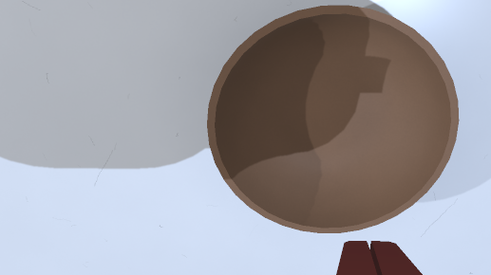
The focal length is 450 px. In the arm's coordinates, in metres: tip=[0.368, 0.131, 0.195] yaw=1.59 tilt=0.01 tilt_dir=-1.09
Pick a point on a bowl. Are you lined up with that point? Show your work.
Bowl: pixel (332, 119)
Spot straight below the gripper: (335, 99)
Gap right in the picture ~ 0.000 m
Gap up in the picture ~ -0.009 m
Picture right, in the arm's axes = (cos(yaw), sin(yaw)) = (cos(1.59), sin(1.59)) = (-0.019, 1.000)
Picture up, in the arm's axes = (-sin(yaw), cos(yaw)) = (-1.000, -0.019)
Move = gap right * picture right + gap up * picture up = 0.000 * (-0.019, 1.000) + (-0.009) * (-1.000, -0.019) = (0.009, 0.000) m
New position = tip + move = (0.368, 0.131) + (0.009, 0.000) = (0.377, 0.131) m
Length of the move = sqrt(0.009**2 + 0.000**2) = 0.009 m
Lined up (within 0.02 m)? 0.009 < 0.02, so yes
